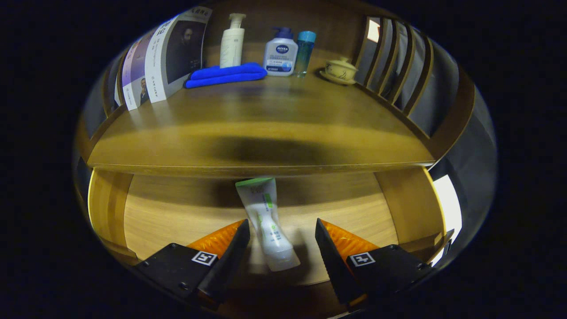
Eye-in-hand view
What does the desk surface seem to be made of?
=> Wood
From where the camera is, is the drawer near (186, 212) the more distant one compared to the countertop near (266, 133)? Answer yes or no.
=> Yes
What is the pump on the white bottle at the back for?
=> Dispensing the liquid inside
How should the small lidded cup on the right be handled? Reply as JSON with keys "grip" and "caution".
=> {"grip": "gently, around the cup's body", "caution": "keep it upright so the lid doesn't fall off"}
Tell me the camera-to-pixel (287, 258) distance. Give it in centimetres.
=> 12.4
